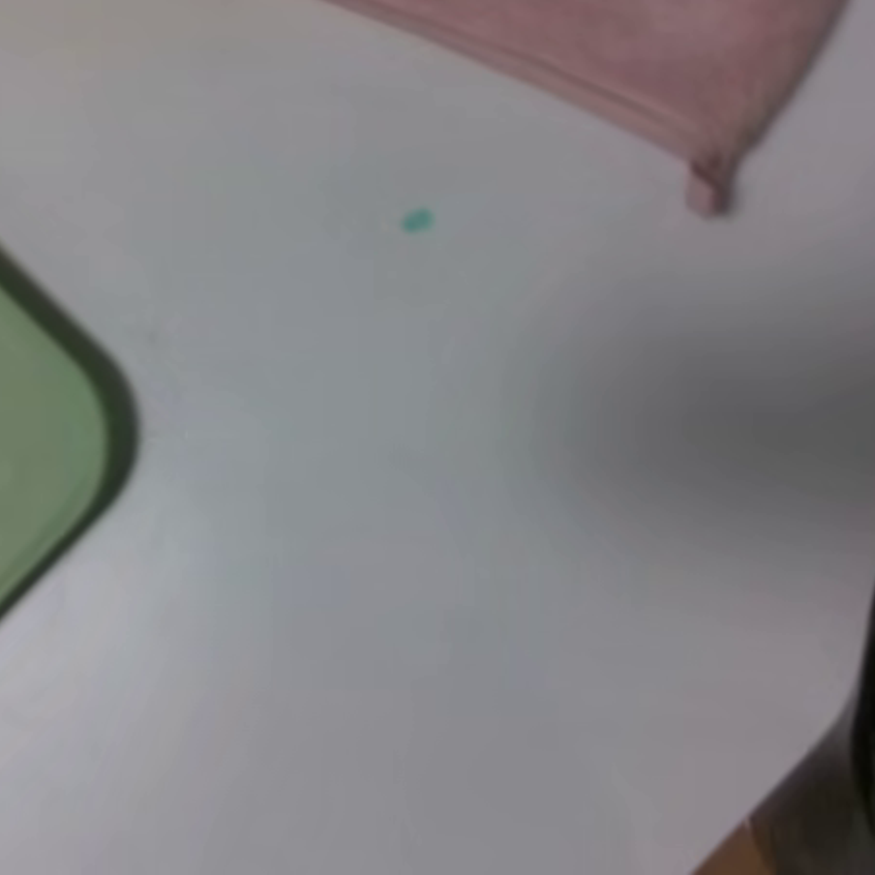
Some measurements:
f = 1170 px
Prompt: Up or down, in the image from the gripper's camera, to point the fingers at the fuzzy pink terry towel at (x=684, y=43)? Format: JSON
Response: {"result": "up"}

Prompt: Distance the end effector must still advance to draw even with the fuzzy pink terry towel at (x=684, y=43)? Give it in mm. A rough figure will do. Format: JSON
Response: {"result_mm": 236}

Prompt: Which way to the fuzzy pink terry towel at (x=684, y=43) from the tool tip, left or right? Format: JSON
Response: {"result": "right"}

